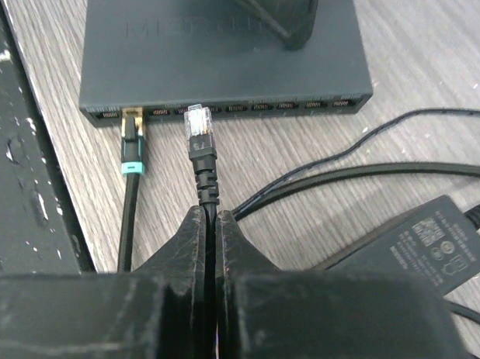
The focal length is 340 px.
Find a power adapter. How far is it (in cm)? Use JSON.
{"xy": [427, 243], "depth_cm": 13.6}
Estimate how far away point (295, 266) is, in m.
0.176
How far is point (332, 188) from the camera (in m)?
0.188
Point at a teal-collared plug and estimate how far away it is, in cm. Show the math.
Position in the image: (132, 153)
Endpoints: (133, 108), (133, 173)
Apparent span = 173 - 108 = 65 px
Real span ~ 3.5 cm
Depth = focal length * real span / apparent span = 340 * 3.5 / 65 = 18.3 cm
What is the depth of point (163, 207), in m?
0.186
